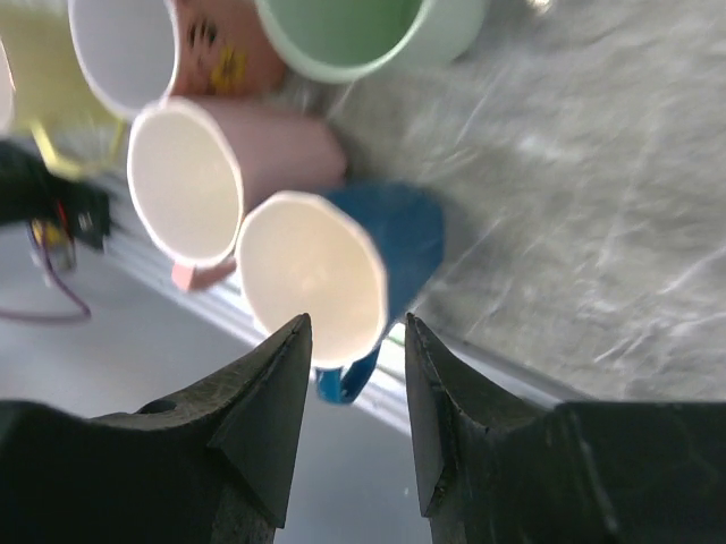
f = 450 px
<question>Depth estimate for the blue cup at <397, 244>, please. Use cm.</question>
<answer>19.9 centimetres</answer>
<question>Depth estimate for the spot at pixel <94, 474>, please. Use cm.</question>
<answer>4.1 centimetres</answer>
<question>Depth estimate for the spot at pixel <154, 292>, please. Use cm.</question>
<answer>44.9 centimetres</answer>
